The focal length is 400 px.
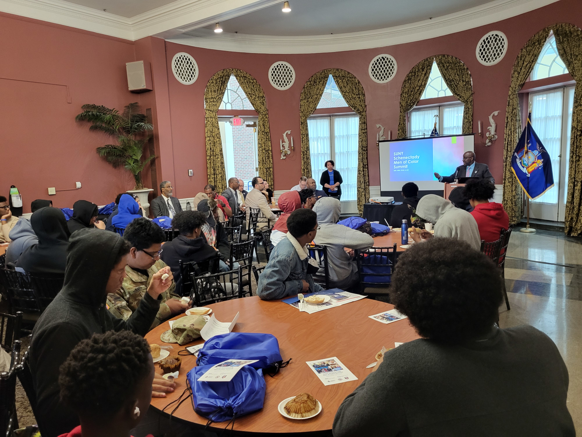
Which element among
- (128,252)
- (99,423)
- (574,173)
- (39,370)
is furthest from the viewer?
(574,173)

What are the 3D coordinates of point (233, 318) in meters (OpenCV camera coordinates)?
(-0.34, 0.59, 2.38)

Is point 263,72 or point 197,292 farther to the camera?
point 263,72

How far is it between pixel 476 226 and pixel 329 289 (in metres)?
1.42

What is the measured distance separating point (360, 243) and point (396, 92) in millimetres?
7636

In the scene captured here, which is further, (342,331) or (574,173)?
(574,173)

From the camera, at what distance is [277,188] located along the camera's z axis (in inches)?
414

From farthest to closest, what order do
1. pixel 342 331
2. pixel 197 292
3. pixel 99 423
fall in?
pixel 197 292 → pixel 342 331 → pixel 99 423

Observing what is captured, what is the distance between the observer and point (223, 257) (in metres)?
4.51

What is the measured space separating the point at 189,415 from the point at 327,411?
0.49 m

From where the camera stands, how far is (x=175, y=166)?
881cm

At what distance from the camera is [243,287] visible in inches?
188

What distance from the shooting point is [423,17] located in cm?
927

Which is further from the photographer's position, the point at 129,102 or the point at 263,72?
the point at 263,72

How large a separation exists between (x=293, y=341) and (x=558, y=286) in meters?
4.27

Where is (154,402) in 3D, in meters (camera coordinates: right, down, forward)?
(-0.52, 0.70, 1.54)

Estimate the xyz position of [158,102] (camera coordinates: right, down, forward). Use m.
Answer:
(-2.77, -2.41, 8.41)

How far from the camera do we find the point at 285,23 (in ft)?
30.2

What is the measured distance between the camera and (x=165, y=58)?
28.0ft

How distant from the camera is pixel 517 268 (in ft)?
18.5

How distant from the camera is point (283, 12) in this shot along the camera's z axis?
8.48 metres

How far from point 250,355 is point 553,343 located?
110 centimetres

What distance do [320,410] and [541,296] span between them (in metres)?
4.15
